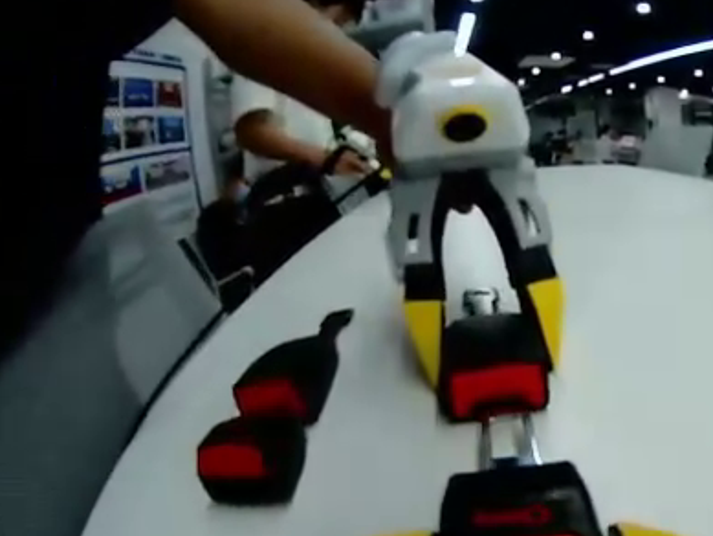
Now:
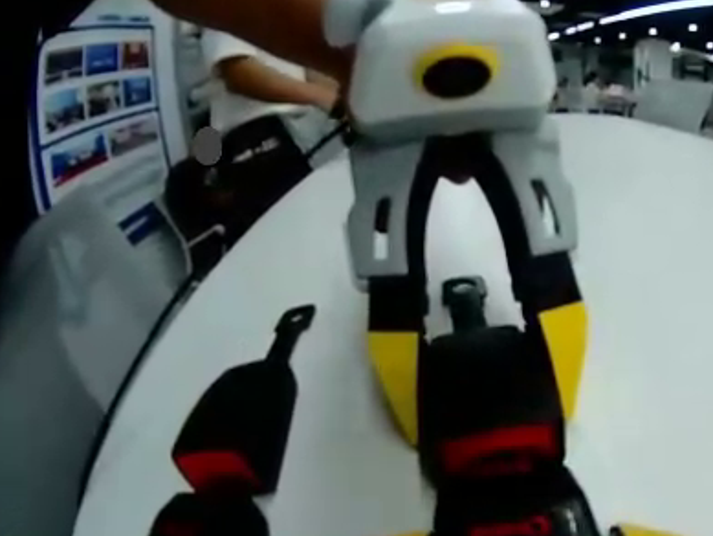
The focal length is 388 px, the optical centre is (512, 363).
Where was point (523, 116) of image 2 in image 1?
[510, 155]
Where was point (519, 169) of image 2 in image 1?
[509, 193]
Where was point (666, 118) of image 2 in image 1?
[673, 164]
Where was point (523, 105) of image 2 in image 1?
[509, 147]
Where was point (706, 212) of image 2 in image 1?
[694, 237]
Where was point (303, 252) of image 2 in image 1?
[340, 276]
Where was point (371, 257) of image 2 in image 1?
[406, 252]
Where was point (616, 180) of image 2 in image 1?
[616, 218]
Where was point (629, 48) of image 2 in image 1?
[639, 98]
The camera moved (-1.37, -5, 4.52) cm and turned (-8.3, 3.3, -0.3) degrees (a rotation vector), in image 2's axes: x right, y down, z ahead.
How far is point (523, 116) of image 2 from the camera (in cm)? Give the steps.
Match in image 1: (510, 155)
Lens distortion: too large to triangulate
Depth by eye ≈ 11.4 cm
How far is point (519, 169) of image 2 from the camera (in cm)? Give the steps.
Match in image 1: (509, 193)
Lens distortion: too large to triangulate
Depth by eye ≈ 14.0 cm
